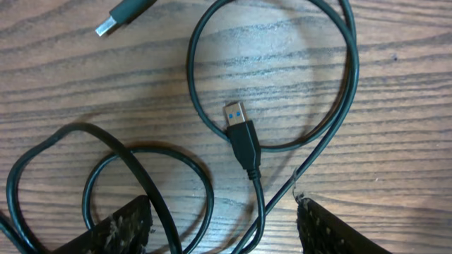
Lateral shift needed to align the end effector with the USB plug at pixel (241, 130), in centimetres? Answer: right: 1.0
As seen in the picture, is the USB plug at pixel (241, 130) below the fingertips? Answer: no
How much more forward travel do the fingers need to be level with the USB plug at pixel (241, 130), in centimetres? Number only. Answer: 5.5
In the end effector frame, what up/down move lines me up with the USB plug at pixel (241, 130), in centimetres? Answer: up: 0.8
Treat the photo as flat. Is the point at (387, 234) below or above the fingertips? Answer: below
